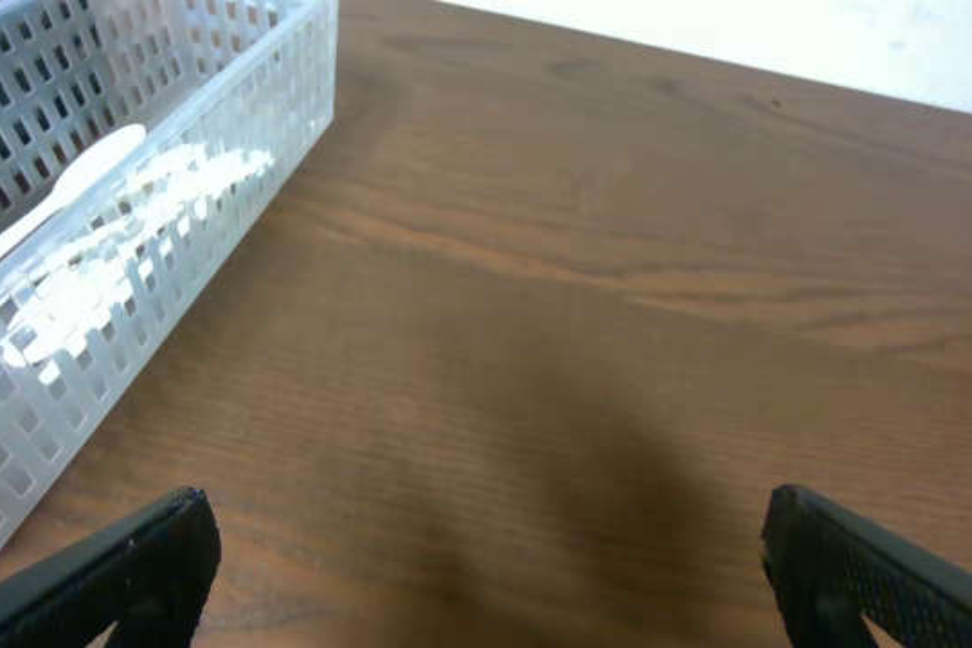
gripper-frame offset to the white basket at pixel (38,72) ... Left by 22.7 centimetres, up by 6.4 centimetres, forward by 24.9 centimetres
